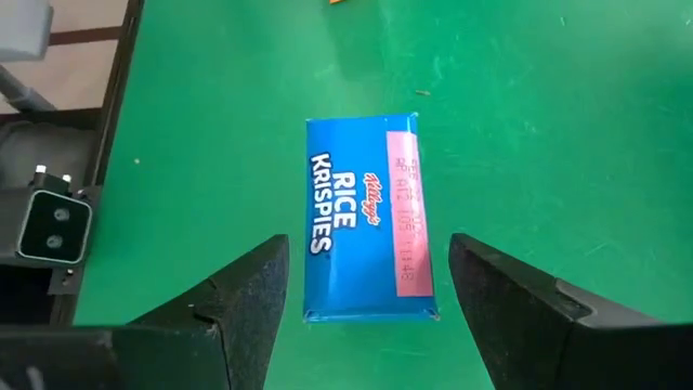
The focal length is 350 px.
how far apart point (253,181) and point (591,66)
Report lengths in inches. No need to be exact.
10
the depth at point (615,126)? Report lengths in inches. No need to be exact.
10
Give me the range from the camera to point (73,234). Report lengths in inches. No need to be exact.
9
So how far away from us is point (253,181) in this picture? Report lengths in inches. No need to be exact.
10
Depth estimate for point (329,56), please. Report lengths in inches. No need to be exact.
11
